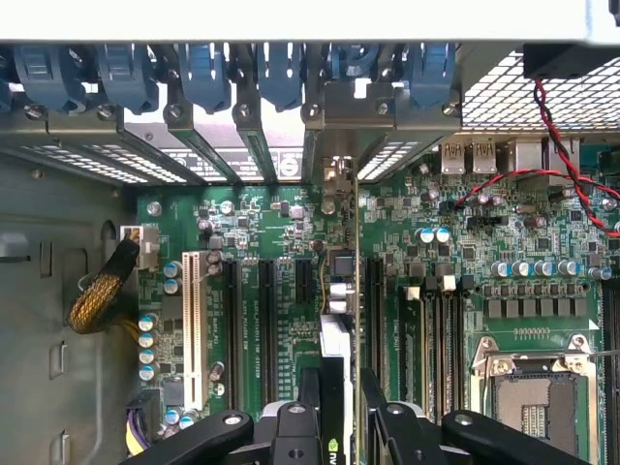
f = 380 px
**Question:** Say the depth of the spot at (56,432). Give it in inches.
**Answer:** Approximately 6.2 in

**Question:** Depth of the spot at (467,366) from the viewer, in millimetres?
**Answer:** Approximately 223 mm

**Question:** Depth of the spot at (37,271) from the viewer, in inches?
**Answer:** Approximately 5.8 in

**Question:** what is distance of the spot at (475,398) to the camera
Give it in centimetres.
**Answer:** Approximately 22.2 cm

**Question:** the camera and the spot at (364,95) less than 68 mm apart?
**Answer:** No

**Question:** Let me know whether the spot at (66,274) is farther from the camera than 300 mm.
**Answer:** No

